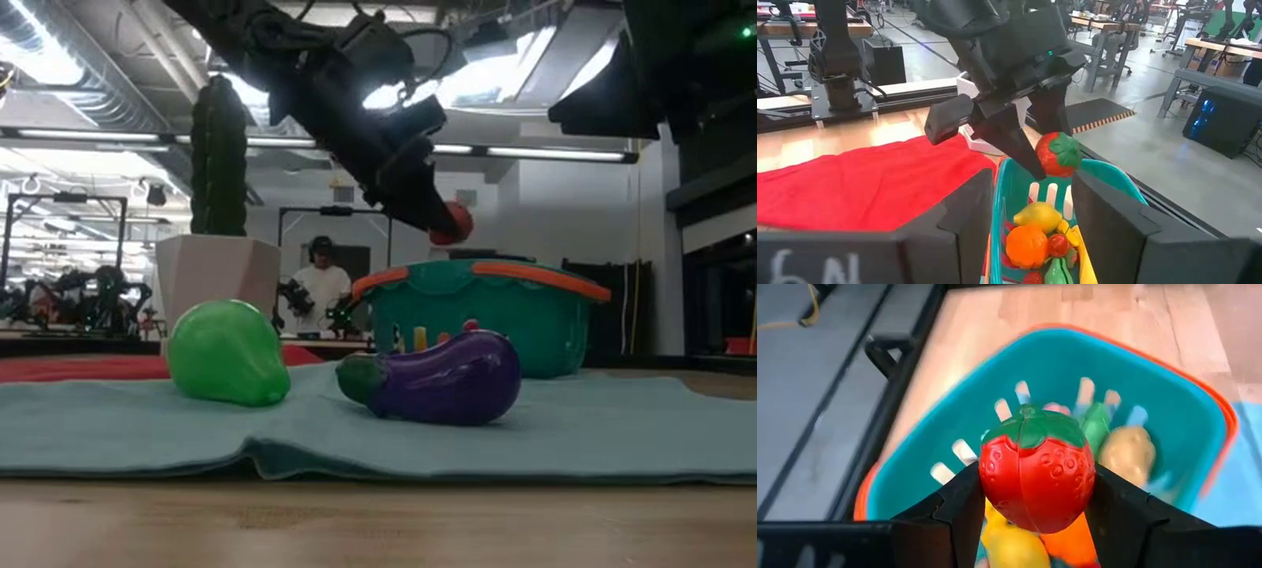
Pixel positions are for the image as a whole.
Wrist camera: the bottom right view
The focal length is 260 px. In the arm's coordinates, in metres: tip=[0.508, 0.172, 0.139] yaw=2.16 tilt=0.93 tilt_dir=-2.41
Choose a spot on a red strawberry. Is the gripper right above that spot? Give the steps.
Red strawberry: at (1038, 469)
Where the gripper would land: (1035, 473)
Gap right in the image ≈ 0.004 m
Gap up in the image ≈ -0.011 m
Image right, in the arm's axes = (cos(yaw), sin(yaw)) = (cos(2.16), sin(2.16)) = (-0.556, 0.831)
Image up, in the arm's axes = (-sin(yaw), cos(yaw)) = (-0.831, -0.556)
Move = gap right × image right + gap up × image up = 0.004 × (-0.556, 0.831) + (-0.011) × (-0.831, -0.556) = (0.007, 0.009) m
New position = tip + move = (0.508, 0.172) + (0.007, 0.009) = (0.515, 0.181) m
Length of the move = √(0.007² + 0.009²) = 0.011 m
Lined up (within 0.02 m)? 0.011 < 0.02, so yes
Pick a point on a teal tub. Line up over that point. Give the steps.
Teal tub: at (1167, 402)
Where the gripper would land: (1035, 473)
Gap right in the image ≈ 0.095 m
Gap up in the image ≈ 0.075 m
Image right, in the arm's axes = (cos(yaw), sin(yaw)) = (cos(2.16), sin(2.16)) = (-0.556, 0.831)
Image up, in the arm's axes = (-sin(yaw), cos(yaw)) = (-0.831, -0.556)
Move = gap right × image right + gap up × image up = 0.095 × (-0.556, 0.831) + 0.075 × (-0.831, -0.556) = (-0.115, 0.037) m
New position = tip + move = (0.508, 0.172) + (-0.115, 0.037) = (0.393, 0.209) m
Length of the move = √((-0.115)² + 0.037²) = 0.121 m
Lined up before moving (within 0.02 m)? 0.121 ≥ 0.02, so no
